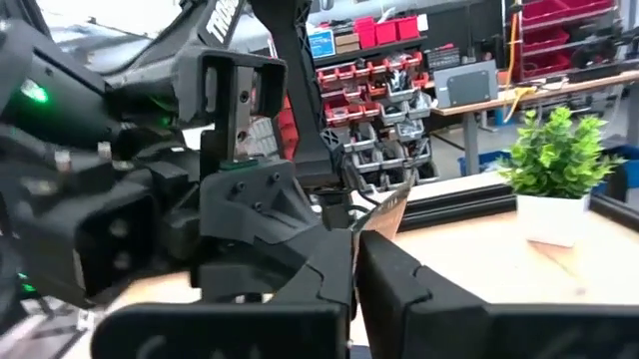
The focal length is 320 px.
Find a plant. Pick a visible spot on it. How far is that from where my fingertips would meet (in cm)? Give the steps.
Where the fingertips would meet: pixel (352, 235), depth ≈ 10.9 cm
Plant: pixel (554, 164), depth ≈ 36.1 cm
Forward = object depth - fingertip depth = 36.1 - 10.9 = 25.2 cm
Right of the fingertips ≈ 25.4 cm
Down from the fingertips ≈ -3.7 cm
Straight-line distance = sqrt(forward^2 + right^2 + down^2) = sqrt(25.2^2 + 25.4^2 + (-3.7)^2) = 36.0 cm
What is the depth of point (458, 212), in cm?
50.5
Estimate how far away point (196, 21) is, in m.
0.277
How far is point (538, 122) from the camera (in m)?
0.381
